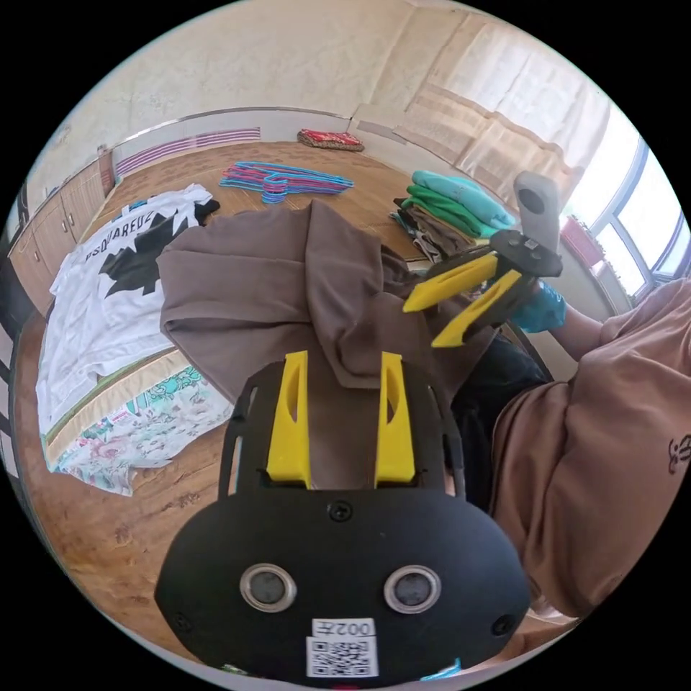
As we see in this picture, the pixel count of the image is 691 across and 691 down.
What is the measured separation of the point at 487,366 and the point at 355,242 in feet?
1.295

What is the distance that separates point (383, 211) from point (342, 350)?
703mm

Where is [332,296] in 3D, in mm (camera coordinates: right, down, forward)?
(-27, -95, 344)

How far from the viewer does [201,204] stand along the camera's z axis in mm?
405

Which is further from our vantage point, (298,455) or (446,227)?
(446,227)

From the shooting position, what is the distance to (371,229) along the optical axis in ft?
1.876

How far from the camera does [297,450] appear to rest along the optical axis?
67mm

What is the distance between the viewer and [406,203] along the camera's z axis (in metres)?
0.536

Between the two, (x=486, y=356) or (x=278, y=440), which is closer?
(x=278, y=440)

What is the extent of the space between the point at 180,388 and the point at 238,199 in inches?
24.37

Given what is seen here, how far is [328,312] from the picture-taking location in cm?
32.7

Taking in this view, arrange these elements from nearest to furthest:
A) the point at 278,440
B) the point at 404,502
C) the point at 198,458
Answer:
1. the point at 404,502
2. the point at 278,440
3. the point at 198,458

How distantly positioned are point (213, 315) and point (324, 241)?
0.287 meters

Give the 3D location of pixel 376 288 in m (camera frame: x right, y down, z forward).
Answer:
(0.055, -0.122, 0.380)

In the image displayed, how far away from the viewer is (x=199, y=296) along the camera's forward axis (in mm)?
264

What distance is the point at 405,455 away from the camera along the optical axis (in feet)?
0.216

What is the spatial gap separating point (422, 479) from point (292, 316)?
0.982 feet

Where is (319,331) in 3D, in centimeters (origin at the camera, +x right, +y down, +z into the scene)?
(-4.4, -3.1, 30.6)

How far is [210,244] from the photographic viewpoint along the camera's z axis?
0.328m

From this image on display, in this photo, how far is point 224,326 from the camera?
0.907ft

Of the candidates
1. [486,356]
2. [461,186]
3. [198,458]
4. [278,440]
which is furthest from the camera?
[198,458]

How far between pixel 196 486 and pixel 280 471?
0.896 metres

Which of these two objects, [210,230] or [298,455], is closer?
[298,455]
